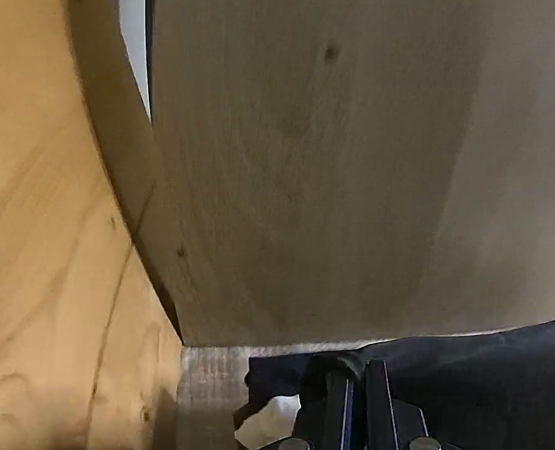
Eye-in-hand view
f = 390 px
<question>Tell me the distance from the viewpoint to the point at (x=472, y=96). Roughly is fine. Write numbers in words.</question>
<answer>Eighteen centimetres.</answer>
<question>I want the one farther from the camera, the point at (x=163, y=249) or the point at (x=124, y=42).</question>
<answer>The point at (x=163, y=249).</answer>
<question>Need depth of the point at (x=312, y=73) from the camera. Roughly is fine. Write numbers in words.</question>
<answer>Eighteen centimetres.</answer>
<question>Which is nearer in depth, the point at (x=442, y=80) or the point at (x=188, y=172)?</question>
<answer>The point at (x=442, y=80).</answer>
